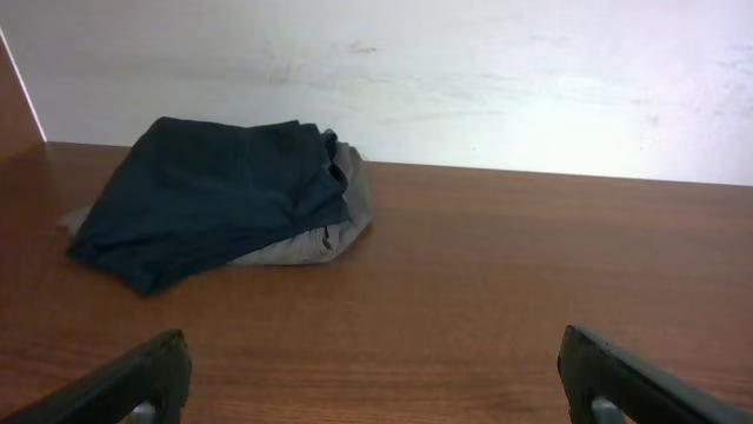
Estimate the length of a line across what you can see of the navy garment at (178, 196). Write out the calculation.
Physical span ≈ 30.6 cm
Endpoints: (76, 235), (336, 138)
Span in the image = √((336 - 76)² + (235 - 138)²) = 278 px
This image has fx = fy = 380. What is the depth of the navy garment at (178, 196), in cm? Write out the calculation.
Distance = focal length · physical span / span in the image = 380 · 30.6 / 278 = 41.8 cm
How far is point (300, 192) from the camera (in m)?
0.395
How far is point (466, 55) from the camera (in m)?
0.537
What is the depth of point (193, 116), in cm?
59.1
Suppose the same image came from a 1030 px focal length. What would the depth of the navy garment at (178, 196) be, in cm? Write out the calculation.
Distance = focal length · physical span / span in the image = 1030 · 30.6 / 278 = 113.4 cm
